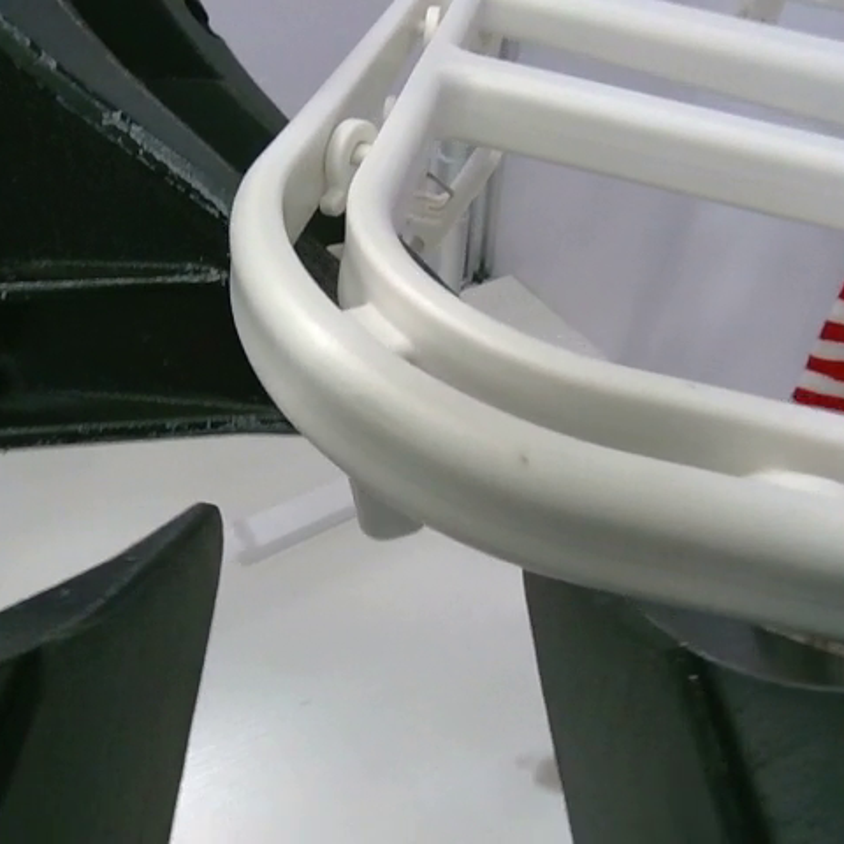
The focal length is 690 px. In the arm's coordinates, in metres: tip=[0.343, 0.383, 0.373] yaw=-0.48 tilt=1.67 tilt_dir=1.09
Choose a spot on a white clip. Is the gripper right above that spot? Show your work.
White clip: pixel (350, 141)
Going straight down, the gripper lands at: (371, 521)
Gap right in the picture ≈ -0.004 m
Gap up in the picture ≈ -0.001 m
Picture right, in the arm's axes = (cos(yaw), sin(yaw)) = (cos(-0.48), sin(-0.48)) = (0.887, -0.462)
Picture up, in the arm's axes = (-sin(yaw), cos(yaw)) = (0.462, 0.887)
Move = gap right * picture right + gap up * picture up = -0.004 * (0.887, -0.462) + (-0.001) * (0.462, 0.887) = (-0.004, 0.001) m
Target = tip + move = (0.343, 0.383) + (-0.004, 0.001) = (0.339, 0.384) m
Length of the move = sqrt((-0.004)^2 + 0.001^2) = 0.004 m
Lined up (within 0.02 m)? 0.004 < 0.02, so yes
